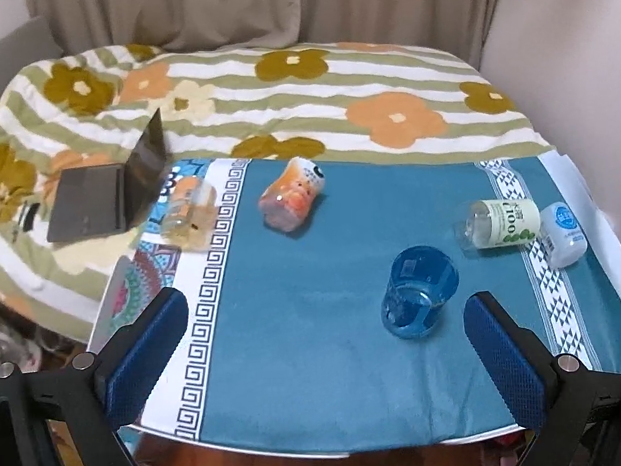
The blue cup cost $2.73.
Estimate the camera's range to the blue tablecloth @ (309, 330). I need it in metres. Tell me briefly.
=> Along the camera's viewing axis, the blue tablecloth @ (309, 330) is 0.327 m out.
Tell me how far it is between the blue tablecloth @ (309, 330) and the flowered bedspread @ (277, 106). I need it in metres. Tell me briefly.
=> The distance separating the blue tablecloth @ (309, 330) and the flowered bedspread @ (277, 106) is roughly 0.760 m.
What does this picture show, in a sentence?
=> It shows a robot gripper over a blue-covered table with a cup and bottles, next to a bed with a flowered cover.
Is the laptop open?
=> Yes, the laptop is open.
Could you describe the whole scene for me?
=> A table with a blue patterned cloth holds a blue see-through cup and several bottles. Behind it is a bed with a striped, flowered cover, and a dark laptop sits open on the left. Two dark gripper fingers with blue pads reach in from the bottom corners.
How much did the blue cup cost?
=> $2.73
